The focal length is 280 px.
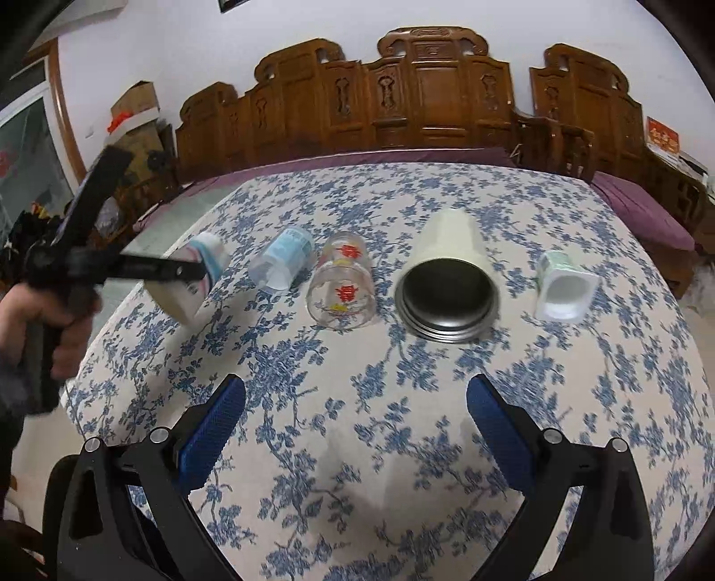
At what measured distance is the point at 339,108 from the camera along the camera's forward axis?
3.695ft

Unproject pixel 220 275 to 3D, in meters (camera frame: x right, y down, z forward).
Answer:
(-0.146, -0.028, 0.270)

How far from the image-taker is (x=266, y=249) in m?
0.316

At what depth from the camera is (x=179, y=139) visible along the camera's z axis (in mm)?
1432

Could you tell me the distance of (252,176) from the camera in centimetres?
122.6

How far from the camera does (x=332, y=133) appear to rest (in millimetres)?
1205

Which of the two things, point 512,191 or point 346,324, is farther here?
point 512,191

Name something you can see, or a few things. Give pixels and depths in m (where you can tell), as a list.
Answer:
- small white-green cup (561, 286): 0.217 m
- cream steel tumbler (447, 286): 0.248 m
- clear plastic cup (284, 264)

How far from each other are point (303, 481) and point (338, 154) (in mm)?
1329

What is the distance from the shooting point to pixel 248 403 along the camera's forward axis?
0.766ft

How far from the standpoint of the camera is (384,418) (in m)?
0.207

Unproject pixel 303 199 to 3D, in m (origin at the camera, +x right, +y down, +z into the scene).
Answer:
(-0.112, -0.216, 0.553)

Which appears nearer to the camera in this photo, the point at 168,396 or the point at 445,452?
the point at 445,452

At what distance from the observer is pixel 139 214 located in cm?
133.0

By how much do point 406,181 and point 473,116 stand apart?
84.1 cm

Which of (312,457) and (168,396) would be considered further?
(168,396)

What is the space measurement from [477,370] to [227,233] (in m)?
0.511

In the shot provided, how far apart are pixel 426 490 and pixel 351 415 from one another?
0.088 metres
